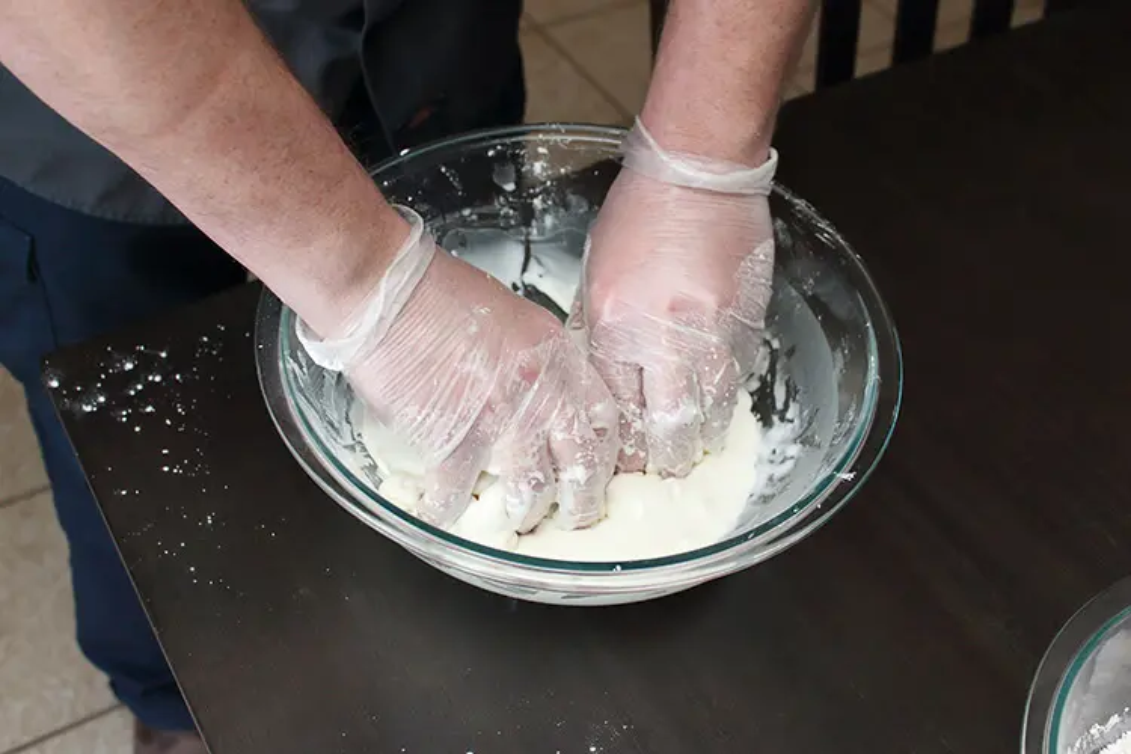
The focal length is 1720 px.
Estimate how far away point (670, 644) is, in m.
0.726
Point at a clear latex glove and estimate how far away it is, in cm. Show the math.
Position in the image: (677, 299)
Opposite edges: (665, 474), (689, 157)
Span in pixels = √((689 - 665)² + (474 - 157)²) = 318 px
True span ≈ 14.7 cm
Distance from the camera = focal length × true span / span in pixels = 1720 × 14.7 / 318 = 79.5 cm
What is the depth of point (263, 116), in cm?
67.5
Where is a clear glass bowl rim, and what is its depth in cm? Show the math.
Position in the image: (650, 563)
Opposite edges: (257, 359), (894, 422)
Span in pixels = √((894 - 257)² + (422 - 359)²) = 640 px
True span ≈ 27.2 cm
Distance from the camera = focal length × true span / span in pixels = 1720 × 27.2 / 640 = 73.1 cm
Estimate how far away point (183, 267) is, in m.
0.931
